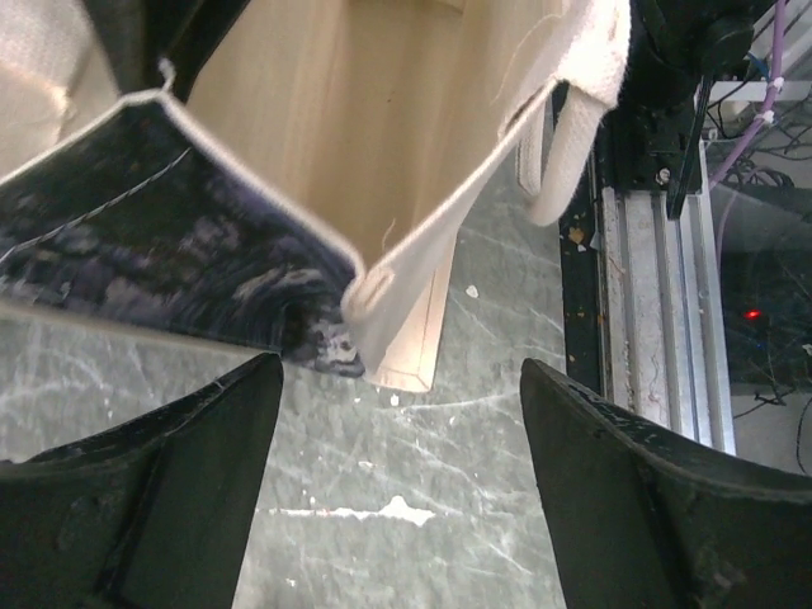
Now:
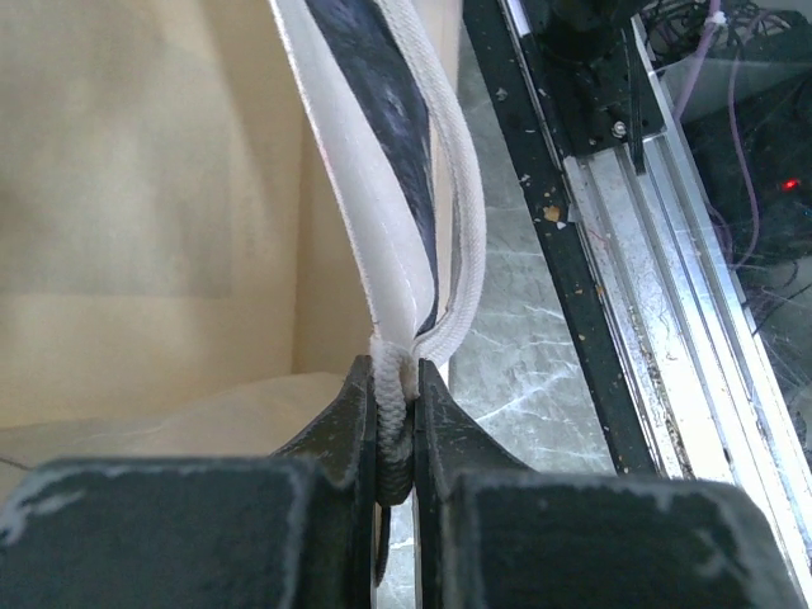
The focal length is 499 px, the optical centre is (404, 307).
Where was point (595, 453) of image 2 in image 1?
hidden
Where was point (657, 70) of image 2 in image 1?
[706, 142]
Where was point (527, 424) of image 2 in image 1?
[498, 423]
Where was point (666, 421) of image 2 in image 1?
hidden
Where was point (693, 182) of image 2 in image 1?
[712, 246]
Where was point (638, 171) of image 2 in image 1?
[672, 217]
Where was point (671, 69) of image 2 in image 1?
[717, 145]
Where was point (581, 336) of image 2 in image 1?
[571, 357]
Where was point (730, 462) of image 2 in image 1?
hidden
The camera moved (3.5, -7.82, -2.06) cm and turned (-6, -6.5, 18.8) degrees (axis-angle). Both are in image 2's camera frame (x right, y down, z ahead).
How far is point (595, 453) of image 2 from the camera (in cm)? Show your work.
In image 1: hidden, so can't triangulate
Depth by eye ~ 38.3 cm
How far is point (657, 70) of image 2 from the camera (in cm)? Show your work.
In image 1: (706, 142)
Lens distortion: small
Without the rotation = (706, 142) rotated by (6, 6.5, -18.8) degrees = (718, -45)
Shift in y = -45 - 70 = -115 px
Pixels from centre = -45 - 307 = -352 px
Depth = (focal length * move down - pixels from centre * move ahead) / shift = (499 * (-7.82) - (-352) * (-2.06)) / (-115) = (-3902.18 - 725.12) / (-115) = -4627.3 / (-115) = 40.2 cm
